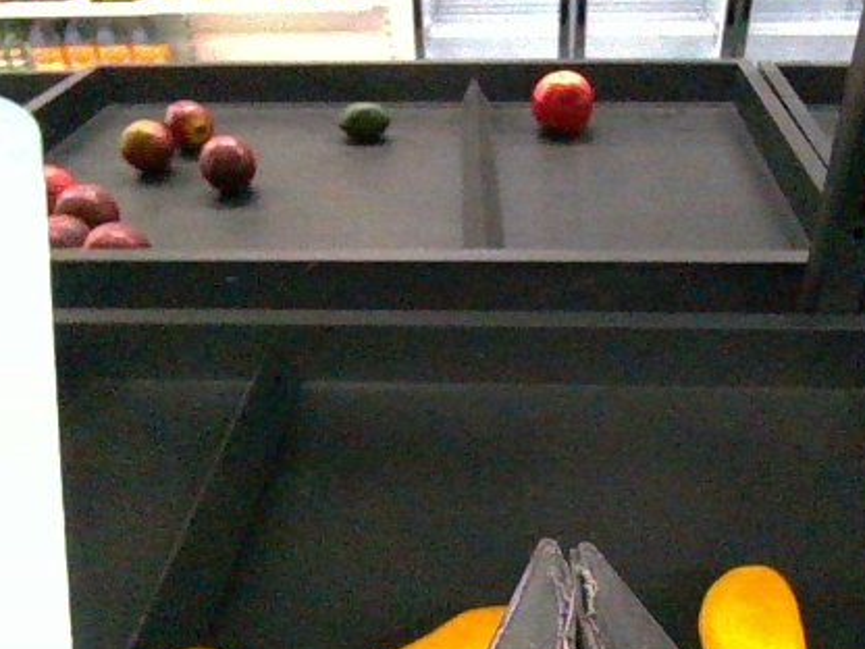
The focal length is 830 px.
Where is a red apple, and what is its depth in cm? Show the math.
Location: (227, 159)
Opposite edges: (207, 143), (249, 184)
Size in pixels = sqrt((249 - 207)^2 + (184 - 143)^2) = 59 px
Real size: about 8.7 cm
Distance from the camera = focal length * real size / size in pixels = 830 * 8.7 / 59 = 122.4 cm
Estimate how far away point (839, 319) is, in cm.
78.7
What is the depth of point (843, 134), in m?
0.717
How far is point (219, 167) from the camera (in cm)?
122.6
